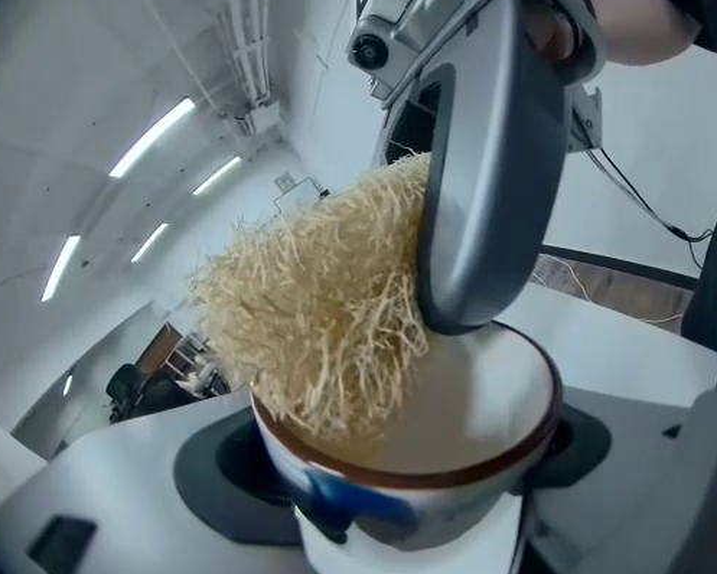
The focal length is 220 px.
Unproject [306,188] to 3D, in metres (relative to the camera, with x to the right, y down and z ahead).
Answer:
(-1.415, -2.551, 5.415)

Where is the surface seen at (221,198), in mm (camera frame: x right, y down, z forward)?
(-3561, -2177, 5029)

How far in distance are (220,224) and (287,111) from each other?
10.681 feet

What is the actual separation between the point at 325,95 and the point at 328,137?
2.682 ft

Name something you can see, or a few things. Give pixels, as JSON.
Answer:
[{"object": "scrubber", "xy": [316, 313]}, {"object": "white cup", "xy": [424, 463]}]

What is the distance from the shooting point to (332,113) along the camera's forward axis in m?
2.287

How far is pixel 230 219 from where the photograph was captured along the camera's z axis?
5.208 metres

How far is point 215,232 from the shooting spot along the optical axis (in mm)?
5198

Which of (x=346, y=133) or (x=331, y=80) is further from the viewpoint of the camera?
(x=346, y=133)

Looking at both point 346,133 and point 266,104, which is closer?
point 346,133

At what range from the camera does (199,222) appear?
5.045m

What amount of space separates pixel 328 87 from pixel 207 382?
3.259 meters

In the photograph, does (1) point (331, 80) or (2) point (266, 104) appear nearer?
(1) point (331, 80)

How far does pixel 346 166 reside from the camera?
316.2 centimetres

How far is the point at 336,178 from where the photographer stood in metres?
3.919

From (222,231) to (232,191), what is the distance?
1047mm

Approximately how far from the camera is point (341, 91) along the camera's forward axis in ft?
5.940

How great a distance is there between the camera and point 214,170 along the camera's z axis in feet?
14.730
